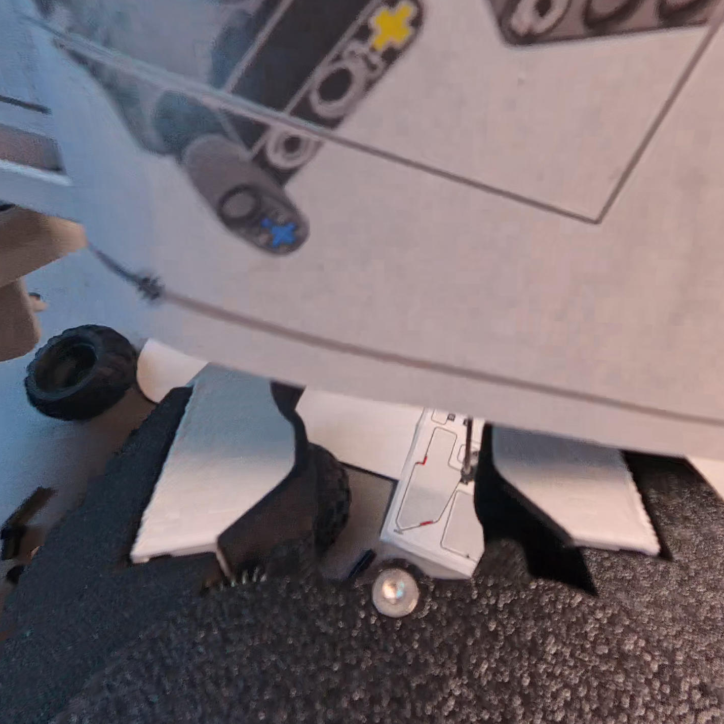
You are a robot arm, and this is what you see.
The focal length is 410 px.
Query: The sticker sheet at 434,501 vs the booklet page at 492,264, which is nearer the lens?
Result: The booklet page is nearer the lens.
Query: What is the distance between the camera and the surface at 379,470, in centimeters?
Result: 21.8 cm or so.
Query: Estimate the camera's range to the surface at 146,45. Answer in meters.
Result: About 0.040 m from the camera.
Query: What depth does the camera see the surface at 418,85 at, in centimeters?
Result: Estimated at 3.7 cm.
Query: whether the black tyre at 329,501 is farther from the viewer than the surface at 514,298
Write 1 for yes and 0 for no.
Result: 1
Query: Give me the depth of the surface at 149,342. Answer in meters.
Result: The surface at 149,342 sits about 0.272 m away.
